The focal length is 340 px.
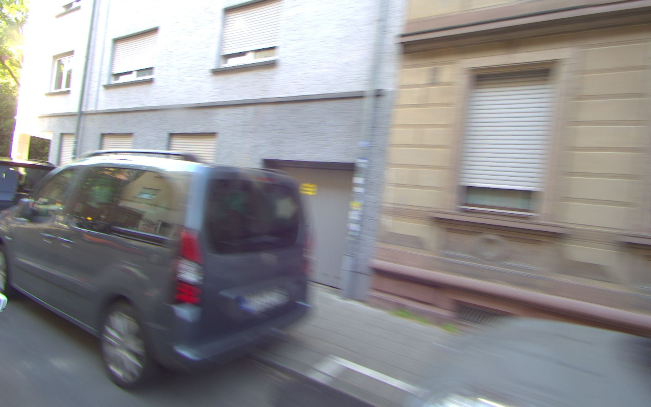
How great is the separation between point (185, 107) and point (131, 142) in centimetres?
245

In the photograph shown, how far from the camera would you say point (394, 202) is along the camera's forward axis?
5.28 metres

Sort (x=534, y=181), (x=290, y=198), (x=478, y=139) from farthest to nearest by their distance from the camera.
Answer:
(x=478, y=139), (x=534, y=181), (x=290, y=198)

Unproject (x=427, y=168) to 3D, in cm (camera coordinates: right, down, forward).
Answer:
(151, -50, 507)

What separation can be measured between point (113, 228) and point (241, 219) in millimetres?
1045

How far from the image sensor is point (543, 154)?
4.46 meters

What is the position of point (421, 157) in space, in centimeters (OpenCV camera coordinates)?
(144, -66, 511)

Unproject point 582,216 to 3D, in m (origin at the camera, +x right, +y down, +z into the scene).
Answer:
(3.10, 0.15, 4.09)

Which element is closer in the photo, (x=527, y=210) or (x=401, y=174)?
(x=527, y=210)

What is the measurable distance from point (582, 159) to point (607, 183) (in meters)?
0.36

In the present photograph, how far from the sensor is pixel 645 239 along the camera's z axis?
3.68m

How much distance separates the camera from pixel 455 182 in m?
4.85

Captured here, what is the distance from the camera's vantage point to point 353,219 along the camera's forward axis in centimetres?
545

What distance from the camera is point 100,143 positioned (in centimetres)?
1022

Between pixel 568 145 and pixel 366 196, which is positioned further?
pixel 366 196

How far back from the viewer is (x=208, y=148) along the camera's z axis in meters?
7.77

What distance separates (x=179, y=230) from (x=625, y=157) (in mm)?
4773

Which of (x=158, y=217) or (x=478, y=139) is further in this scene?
(x=478, y=139)

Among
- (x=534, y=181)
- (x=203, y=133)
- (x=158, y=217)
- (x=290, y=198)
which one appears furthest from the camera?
(x=203, y=133)

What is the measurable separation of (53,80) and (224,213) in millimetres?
14296

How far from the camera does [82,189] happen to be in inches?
121

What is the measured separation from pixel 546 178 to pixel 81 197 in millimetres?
5170

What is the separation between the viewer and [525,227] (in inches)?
168
